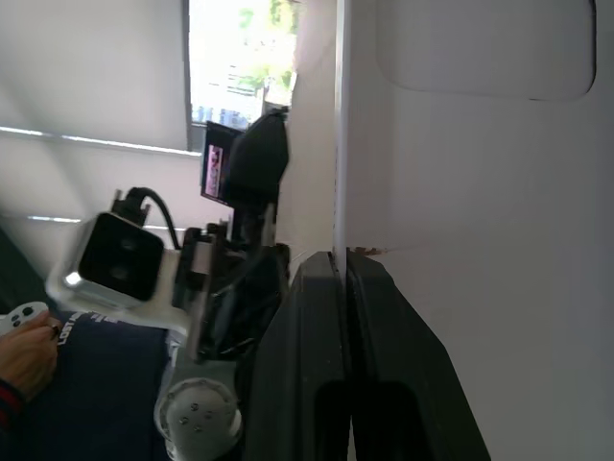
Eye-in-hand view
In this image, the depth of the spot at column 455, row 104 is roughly one hundred twenty-seven millimetres.
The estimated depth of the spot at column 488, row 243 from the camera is one hundred twenty-one millimetres.
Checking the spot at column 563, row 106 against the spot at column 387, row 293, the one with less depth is the spot at column 387, row 293.
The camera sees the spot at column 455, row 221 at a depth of one hundred twenty millimetres.
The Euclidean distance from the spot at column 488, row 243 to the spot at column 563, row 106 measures sixty-two millimetres.
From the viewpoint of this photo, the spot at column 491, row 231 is one hundred twenty-two millimetres away.
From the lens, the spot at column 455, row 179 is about one hundred twenty-three millimetres away.
